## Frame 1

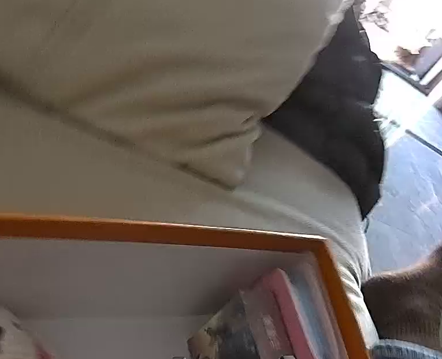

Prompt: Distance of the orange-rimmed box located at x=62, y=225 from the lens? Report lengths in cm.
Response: 18.0cm

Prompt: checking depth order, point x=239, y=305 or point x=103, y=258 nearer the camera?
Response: point x=103, y=258

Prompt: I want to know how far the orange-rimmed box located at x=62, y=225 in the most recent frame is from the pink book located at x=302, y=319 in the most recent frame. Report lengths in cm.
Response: 13.5cm

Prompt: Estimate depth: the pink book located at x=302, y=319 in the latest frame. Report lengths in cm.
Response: 22.5cm

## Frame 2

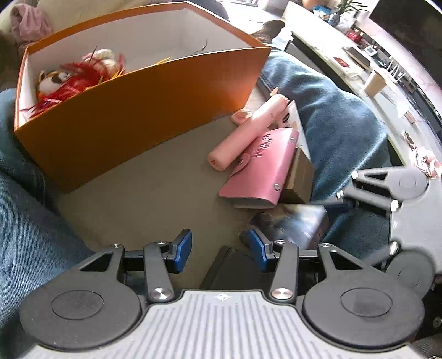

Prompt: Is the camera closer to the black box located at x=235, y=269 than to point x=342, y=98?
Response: yes

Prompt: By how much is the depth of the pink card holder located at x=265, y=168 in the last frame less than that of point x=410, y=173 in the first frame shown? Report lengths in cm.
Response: 155.4cm

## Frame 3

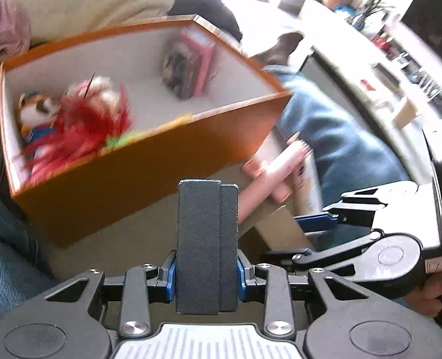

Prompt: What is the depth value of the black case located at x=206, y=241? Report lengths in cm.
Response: 13.3cm

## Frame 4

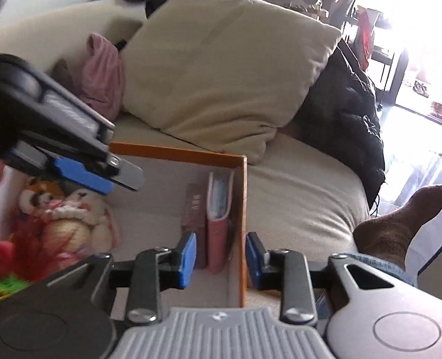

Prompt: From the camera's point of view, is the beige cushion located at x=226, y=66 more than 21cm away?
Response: yes

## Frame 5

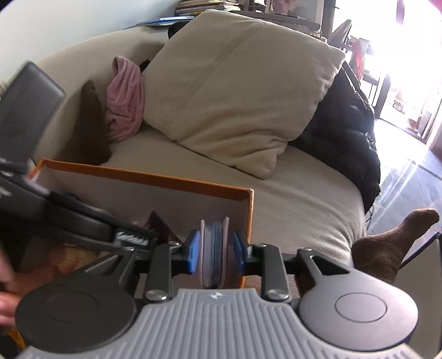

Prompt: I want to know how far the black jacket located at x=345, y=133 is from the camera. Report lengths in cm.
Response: 39.6cm

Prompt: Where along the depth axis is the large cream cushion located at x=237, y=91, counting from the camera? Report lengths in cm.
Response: 36.1cm

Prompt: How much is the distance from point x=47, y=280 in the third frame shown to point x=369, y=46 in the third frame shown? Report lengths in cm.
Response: 251.2cm

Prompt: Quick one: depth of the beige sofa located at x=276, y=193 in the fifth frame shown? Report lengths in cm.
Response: 33.7cm

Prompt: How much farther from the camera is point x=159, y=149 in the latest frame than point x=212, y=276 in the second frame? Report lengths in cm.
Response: 21.1cm

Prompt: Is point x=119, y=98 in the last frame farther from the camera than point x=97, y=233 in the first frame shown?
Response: yes

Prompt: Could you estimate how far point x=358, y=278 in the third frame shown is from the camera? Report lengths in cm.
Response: 12.7cm

